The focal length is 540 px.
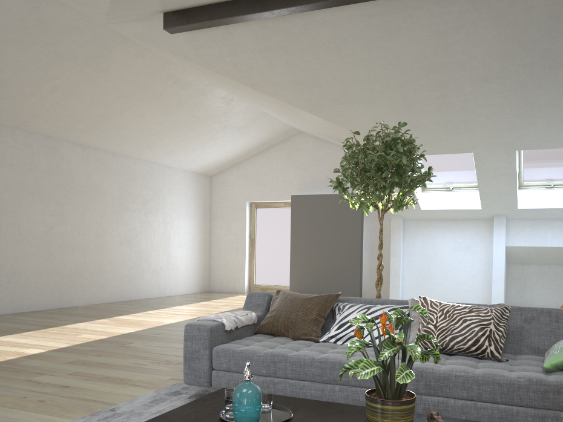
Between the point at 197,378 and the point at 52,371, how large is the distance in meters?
1.69

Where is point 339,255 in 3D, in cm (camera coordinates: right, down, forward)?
(124, 93, 1129)

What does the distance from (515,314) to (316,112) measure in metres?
4.86

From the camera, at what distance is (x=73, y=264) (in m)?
9.25

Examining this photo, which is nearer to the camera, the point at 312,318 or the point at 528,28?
the point at 312,318

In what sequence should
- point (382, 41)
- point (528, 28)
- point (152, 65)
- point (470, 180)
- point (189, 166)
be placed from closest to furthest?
point (528, 28) → point (382, 41) → point (152, 65) → point (470, 180) → point (189, 166)

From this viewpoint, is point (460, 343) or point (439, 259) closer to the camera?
point (460, 343)

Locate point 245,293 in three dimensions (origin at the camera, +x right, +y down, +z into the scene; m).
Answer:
(-0.85, 1.94, 12.57)

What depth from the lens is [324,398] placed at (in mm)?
2967

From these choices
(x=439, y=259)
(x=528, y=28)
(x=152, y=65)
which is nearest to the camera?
(x=528, y=28)

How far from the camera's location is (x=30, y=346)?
215 inches

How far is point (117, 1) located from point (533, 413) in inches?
181

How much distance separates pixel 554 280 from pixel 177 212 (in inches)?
307

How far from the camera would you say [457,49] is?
6.04m

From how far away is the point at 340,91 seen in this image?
23.3 ft

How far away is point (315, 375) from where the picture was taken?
300cm

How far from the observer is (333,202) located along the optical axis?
37.6ft

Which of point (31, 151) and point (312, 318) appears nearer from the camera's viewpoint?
point (312, 318)

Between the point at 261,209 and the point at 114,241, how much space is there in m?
3.75

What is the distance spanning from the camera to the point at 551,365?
8.64ft

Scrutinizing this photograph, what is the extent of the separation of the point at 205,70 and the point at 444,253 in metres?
5.41

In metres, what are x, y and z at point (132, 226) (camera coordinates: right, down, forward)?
(-2.89, 0.31, 10.60)

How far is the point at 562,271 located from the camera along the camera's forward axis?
9.72 m
